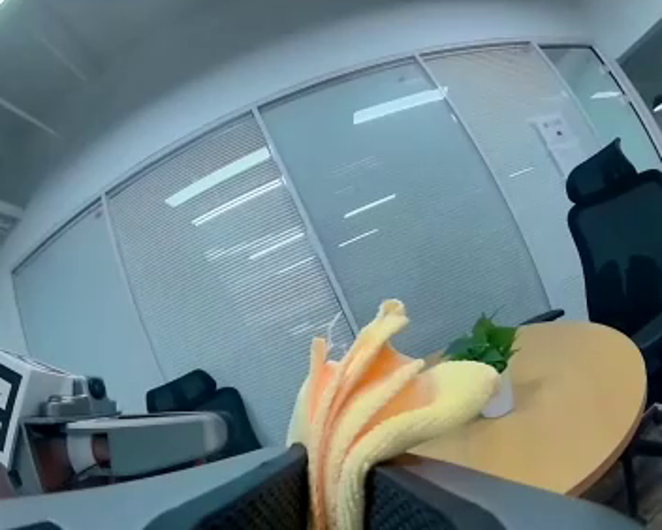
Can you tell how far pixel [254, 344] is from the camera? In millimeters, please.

Around 1399 mm

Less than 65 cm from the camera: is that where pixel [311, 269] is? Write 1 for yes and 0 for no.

0

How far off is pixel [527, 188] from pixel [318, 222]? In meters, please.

Around 1.276 m

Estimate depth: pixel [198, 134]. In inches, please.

Around 63.0 in

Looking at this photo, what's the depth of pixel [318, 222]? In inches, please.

Around 59.2 in

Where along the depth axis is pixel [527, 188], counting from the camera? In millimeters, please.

Around 1530 mm

